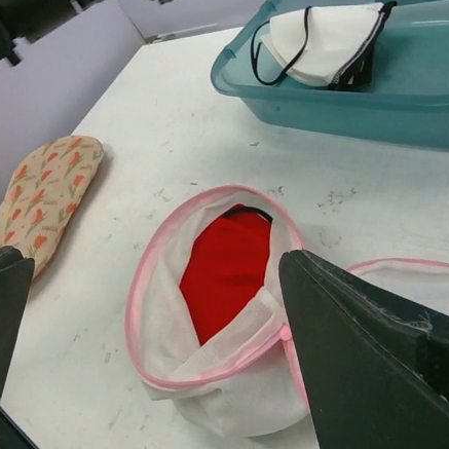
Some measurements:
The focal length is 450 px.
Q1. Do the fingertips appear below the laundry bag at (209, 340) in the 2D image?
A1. no

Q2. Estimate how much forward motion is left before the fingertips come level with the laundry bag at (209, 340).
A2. about 5.7cm

